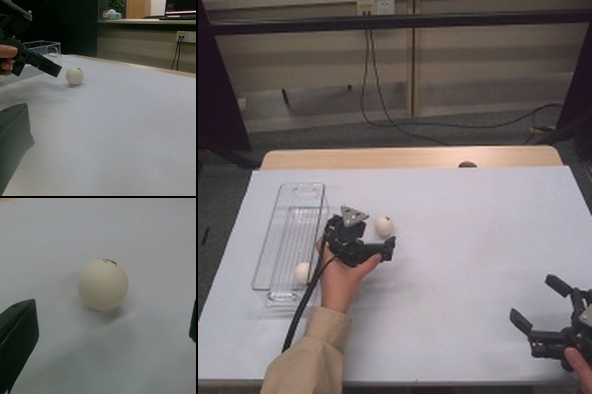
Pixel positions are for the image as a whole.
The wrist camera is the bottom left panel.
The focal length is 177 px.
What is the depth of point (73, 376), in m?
0.116
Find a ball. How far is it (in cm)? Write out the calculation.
Location: (103, 284)
Opposite edges: (103, 259), (103, 310)
Size in the image = 310 - 259 = 51 px
True size ≈ 3.7 cm
Depth = focal length · true size / size in the image = 177 · 3.7 / 51 = 12.8 cm
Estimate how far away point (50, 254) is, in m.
0.181
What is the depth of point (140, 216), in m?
0.244
